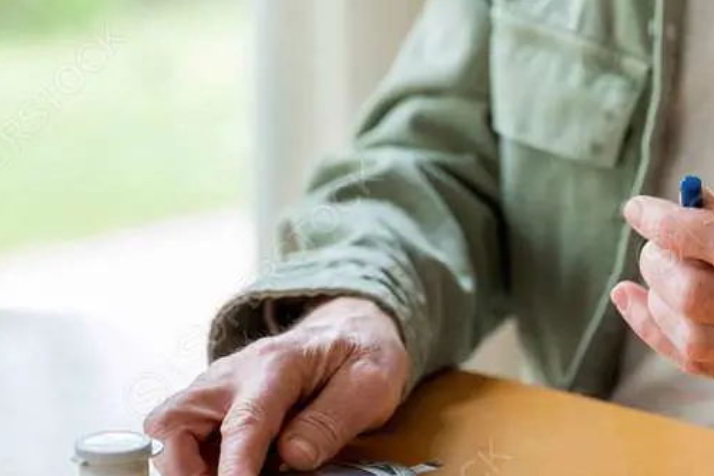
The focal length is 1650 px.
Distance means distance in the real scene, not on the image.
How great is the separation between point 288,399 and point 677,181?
1.49 feet

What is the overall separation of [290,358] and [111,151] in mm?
3815

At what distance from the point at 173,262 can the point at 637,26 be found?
285 centimetres

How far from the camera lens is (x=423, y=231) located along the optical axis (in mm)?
1297

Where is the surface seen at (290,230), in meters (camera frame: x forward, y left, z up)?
(1.30, 0.05, 0.01)

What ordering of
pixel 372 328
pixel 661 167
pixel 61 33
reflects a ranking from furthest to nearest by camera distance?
pixel 61 33
pixel 661 167
pixel 372 328

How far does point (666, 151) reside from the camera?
52.4 inches

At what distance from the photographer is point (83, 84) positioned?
15.6 feet

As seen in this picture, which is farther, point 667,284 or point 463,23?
point 463,23

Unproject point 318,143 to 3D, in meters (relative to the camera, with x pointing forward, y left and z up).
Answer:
(2.04, 0.05, 0.12)

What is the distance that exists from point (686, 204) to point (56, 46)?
393 cm

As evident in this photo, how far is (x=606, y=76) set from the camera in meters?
1.33

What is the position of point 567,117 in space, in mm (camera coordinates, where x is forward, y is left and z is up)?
(1329, -170, 97)

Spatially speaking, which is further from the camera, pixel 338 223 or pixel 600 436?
pixel 338 223

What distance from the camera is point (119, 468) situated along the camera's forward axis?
87 cm

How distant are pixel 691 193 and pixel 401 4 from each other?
114 cm

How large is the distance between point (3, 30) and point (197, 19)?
0.59m

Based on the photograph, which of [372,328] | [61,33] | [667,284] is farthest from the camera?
[61,33]

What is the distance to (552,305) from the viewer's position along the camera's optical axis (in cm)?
139

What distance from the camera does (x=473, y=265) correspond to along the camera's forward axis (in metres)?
1.35

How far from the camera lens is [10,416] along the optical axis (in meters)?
1.15

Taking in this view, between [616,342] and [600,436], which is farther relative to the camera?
[616,342]

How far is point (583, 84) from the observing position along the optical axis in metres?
1.33
